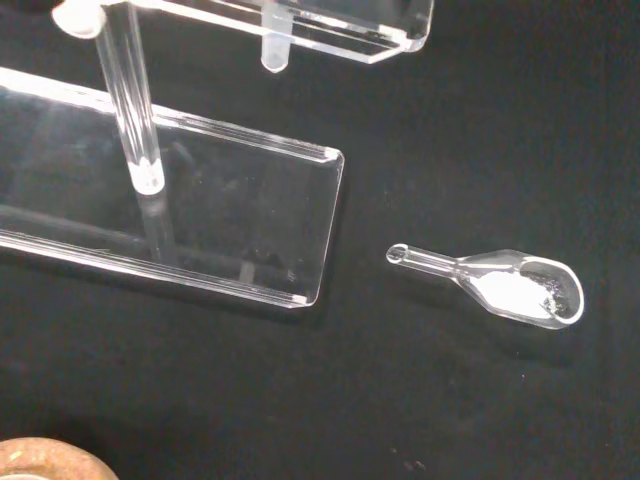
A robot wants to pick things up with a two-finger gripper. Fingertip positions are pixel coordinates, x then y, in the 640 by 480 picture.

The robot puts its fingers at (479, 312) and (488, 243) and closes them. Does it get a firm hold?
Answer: Yes

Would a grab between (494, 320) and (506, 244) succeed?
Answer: Yes

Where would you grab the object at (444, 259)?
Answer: [[476, 312], [488, 238]]

